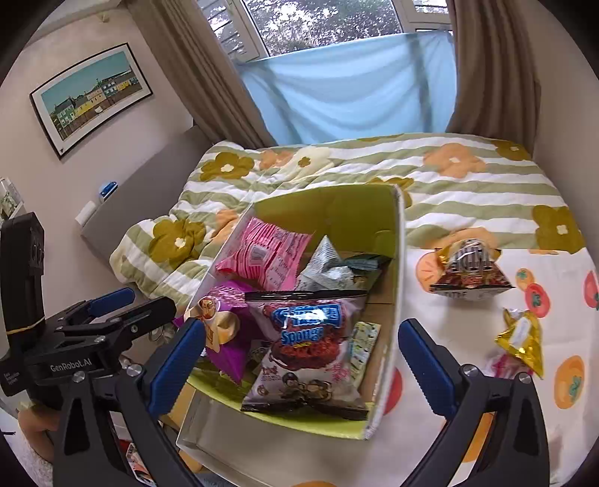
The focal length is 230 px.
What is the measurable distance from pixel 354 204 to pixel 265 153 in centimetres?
109.1

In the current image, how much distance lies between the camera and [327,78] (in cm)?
105.8

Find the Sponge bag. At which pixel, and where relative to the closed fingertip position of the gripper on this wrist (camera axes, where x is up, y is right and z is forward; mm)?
(307, 356), offset (-38, 5, 30)

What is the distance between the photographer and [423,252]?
34.5cm

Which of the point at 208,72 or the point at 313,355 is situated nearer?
the point at 313,355

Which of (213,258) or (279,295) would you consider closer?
(279,295)

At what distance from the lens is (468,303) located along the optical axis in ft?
0.850

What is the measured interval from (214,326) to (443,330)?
281 millimetres

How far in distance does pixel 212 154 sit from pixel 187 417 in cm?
131.8

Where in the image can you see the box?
(389,348)

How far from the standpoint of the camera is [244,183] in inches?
42.11

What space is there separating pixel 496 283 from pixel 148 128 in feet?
5.340

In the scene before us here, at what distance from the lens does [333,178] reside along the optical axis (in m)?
0.927

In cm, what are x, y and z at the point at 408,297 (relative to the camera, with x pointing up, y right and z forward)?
(-6.1, 15.9, 30.6)

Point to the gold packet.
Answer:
(520, 341)

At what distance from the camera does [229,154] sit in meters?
1.196

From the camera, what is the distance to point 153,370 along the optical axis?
6.7 centimetres

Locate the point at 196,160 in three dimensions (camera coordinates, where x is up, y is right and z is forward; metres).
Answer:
(0.596, -0.647, 1.262)

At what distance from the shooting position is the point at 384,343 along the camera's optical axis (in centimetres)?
26.8

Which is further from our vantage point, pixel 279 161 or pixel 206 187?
pixel 279 161
